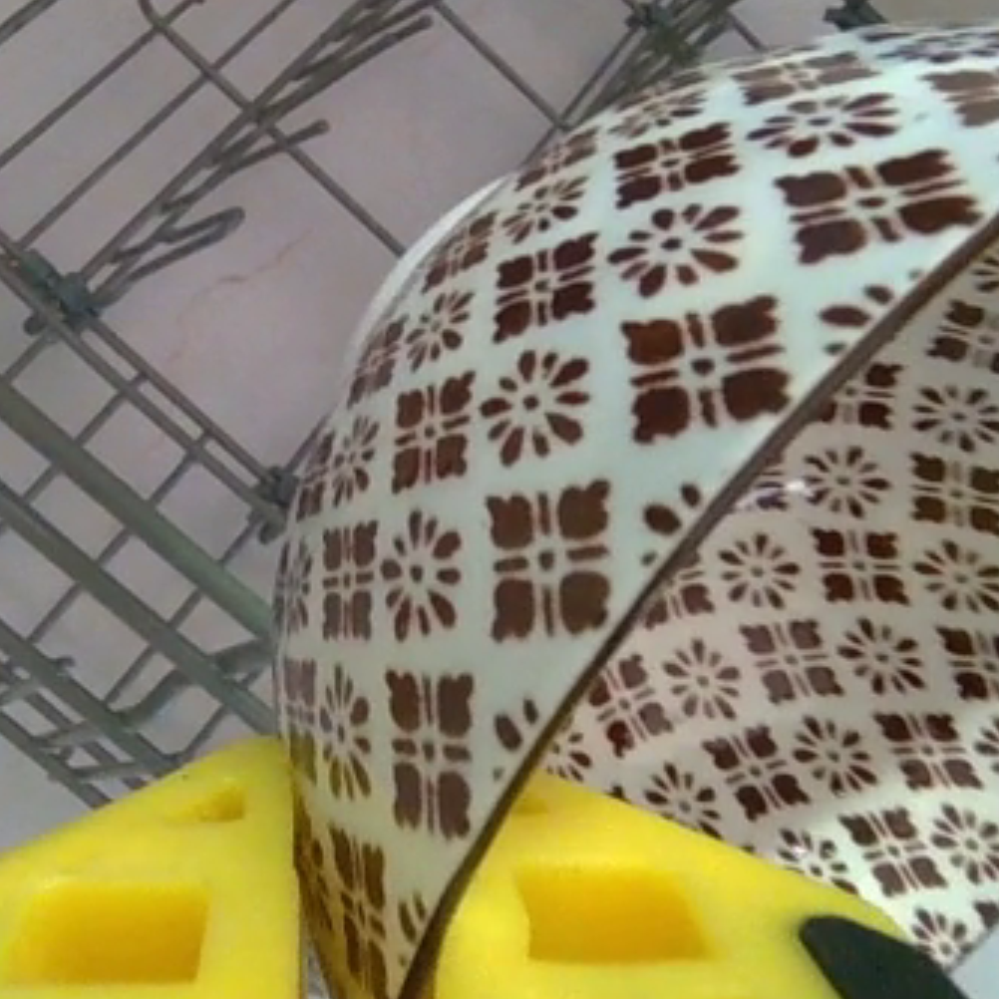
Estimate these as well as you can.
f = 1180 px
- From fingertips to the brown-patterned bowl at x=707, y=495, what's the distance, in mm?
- Estimated at 49 mm.
